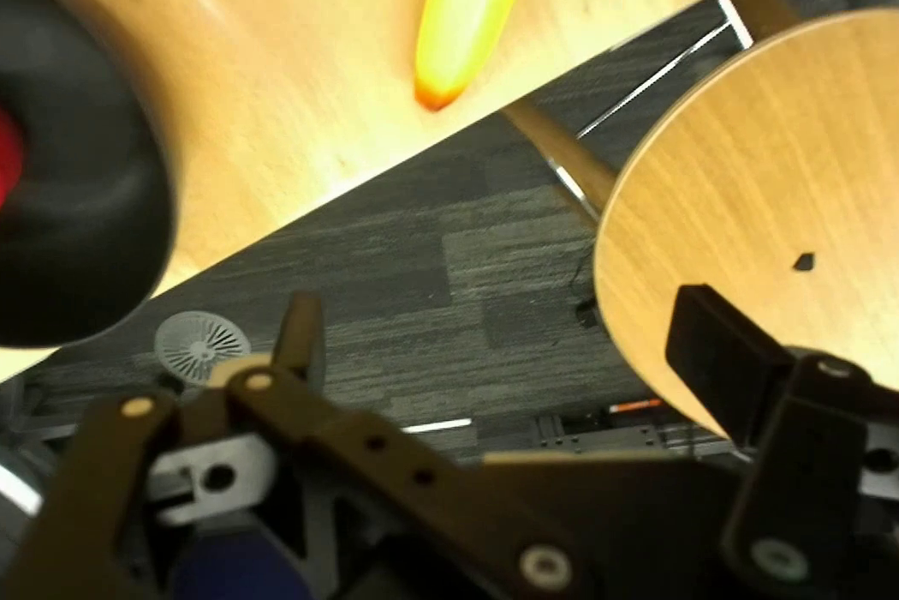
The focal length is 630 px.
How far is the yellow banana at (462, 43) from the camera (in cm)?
28.6
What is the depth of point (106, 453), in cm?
9.2
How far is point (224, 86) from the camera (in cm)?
31.2
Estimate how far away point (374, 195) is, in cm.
133.2
